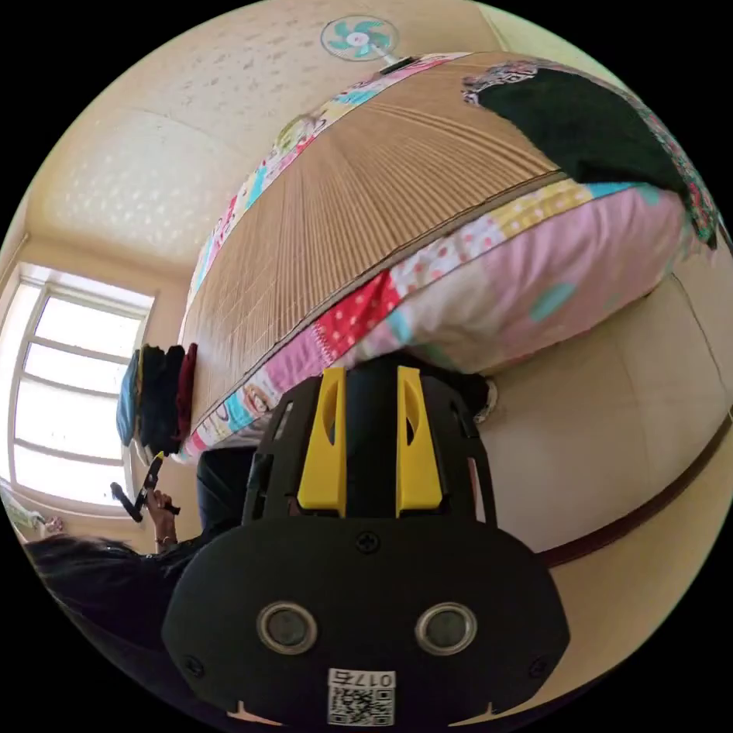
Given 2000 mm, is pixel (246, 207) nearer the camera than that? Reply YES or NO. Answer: YES.
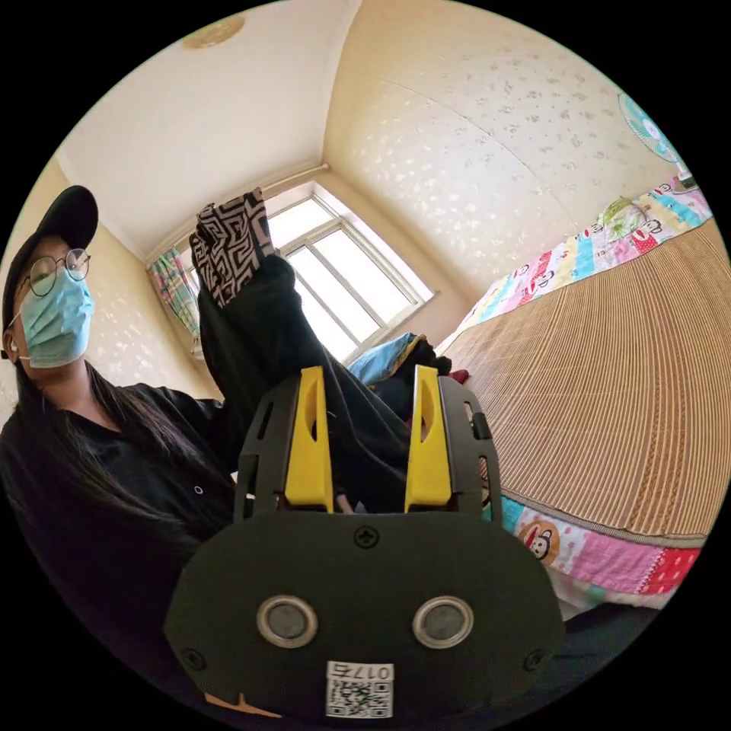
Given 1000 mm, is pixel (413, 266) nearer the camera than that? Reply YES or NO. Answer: NO.
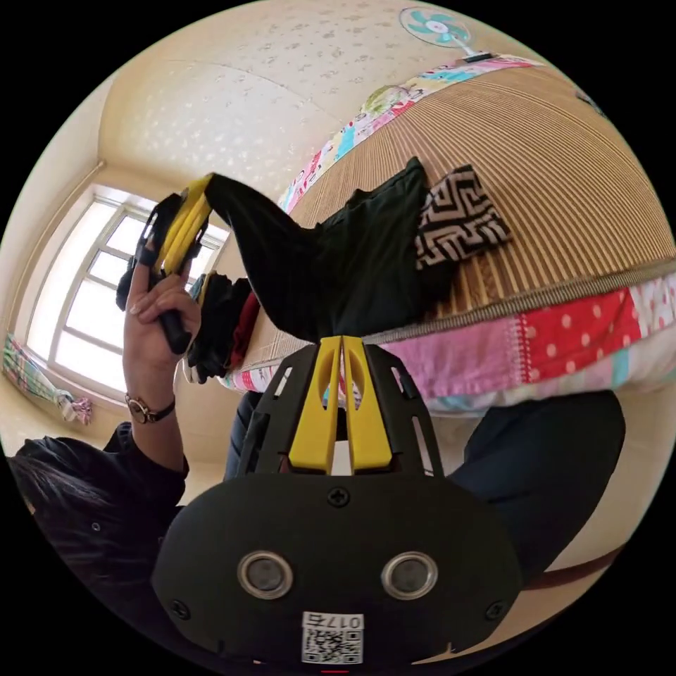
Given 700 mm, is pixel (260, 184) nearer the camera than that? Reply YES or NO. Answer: NO.
